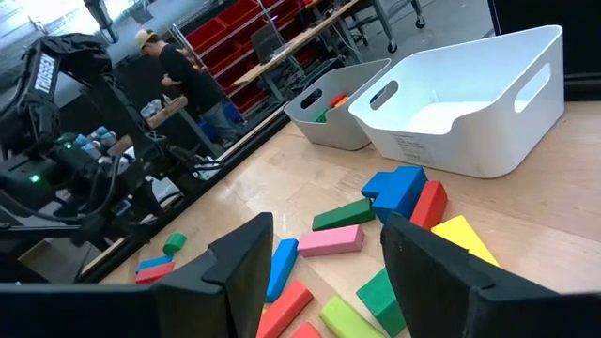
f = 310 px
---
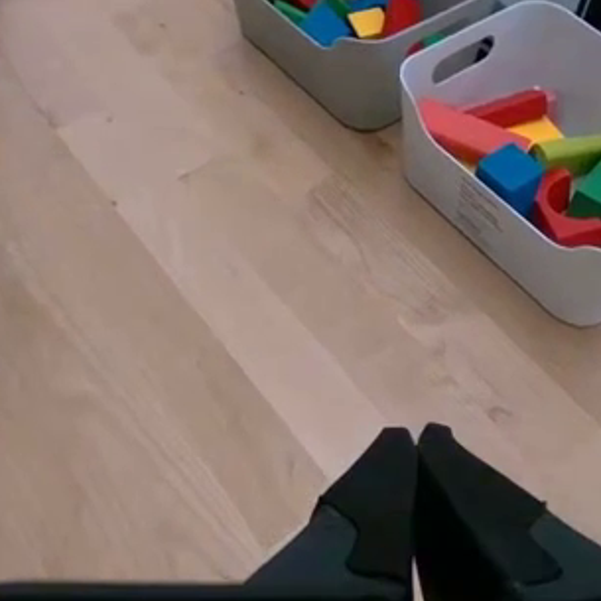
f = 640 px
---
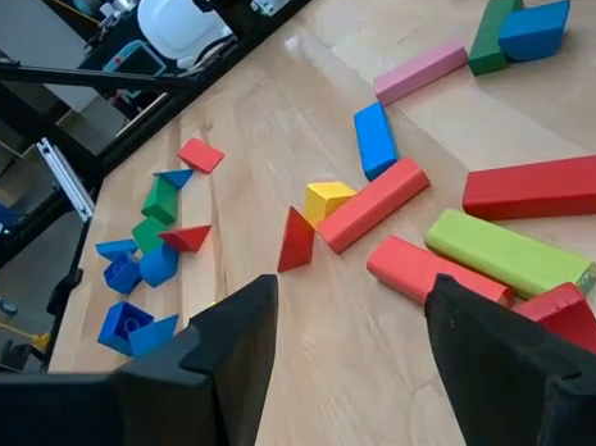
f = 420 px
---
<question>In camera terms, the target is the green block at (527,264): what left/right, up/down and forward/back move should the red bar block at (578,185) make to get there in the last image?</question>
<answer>0.028 meters to the left, then 0.036 meters down, then 0.008 meters back</answer>
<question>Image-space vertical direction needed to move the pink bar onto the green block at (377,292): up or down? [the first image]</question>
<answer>down</answer>
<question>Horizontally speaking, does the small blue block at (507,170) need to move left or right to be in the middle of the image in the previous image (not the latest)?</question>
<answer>left</answer>
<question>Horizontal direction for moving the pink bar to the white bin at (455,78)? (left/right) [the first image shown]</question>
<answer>right</answer>
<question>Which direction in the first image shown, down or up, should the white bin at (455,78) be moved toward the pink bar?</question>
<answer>down</answer>
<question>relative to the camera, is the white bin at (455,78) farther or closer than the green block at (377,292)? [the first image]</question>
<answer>farther</answer>
